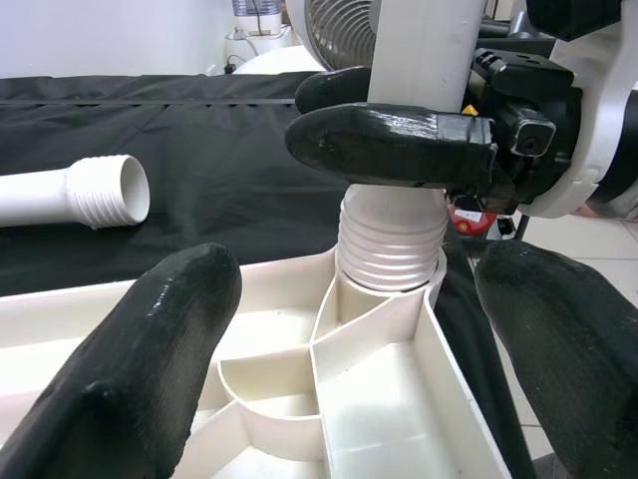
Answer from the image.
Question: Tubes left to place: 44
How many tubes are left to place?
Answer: 44 tubes

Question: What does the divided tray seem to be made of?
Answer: White plastic

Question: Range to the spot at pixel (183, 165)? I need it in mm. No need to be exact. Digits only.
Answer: 384

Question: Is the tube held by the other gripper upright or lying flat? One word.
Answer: Upright

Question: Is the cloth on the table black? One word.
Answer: Yes

